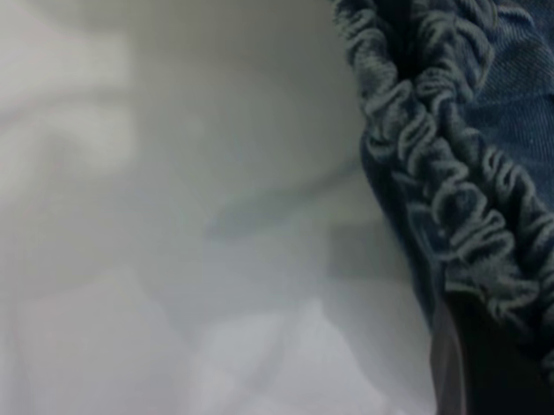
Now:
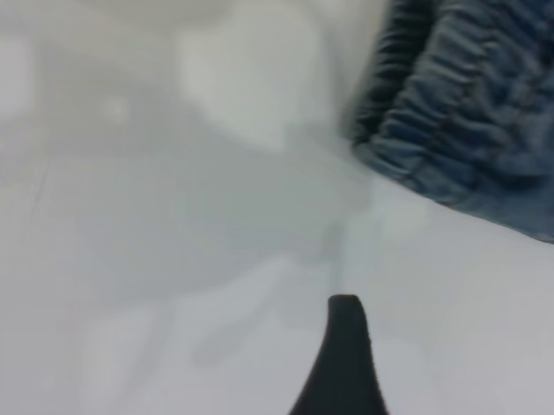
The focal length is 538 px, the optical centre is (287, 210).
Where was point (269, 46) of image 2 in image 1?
out of view
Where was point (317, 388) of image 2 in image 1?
on the gripper
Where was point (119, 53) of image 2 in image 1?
out of view
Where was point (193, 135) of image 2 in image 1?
out of view
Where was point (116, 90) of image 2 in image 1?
out of view
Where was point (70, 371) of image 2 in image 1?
out of view
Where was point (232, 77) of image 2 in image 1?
out of view
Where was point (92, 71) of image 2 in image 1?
out of view
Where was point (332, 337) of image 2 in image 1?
on the gripper
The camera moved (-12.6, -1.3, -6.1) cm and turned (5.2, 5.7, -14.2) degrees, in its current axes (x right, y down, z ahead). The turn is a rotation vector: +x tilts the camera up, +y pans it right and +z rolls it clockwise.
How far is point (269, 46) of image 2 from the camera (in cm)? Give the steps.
In image 1: out of view, so can't triangulate
Depth ≈ 17.8 cm
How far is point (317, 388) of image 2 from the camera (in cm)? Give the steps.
In image 1: it moves with the camera, so can't triangulate
Depth ≈ 8.9 cm
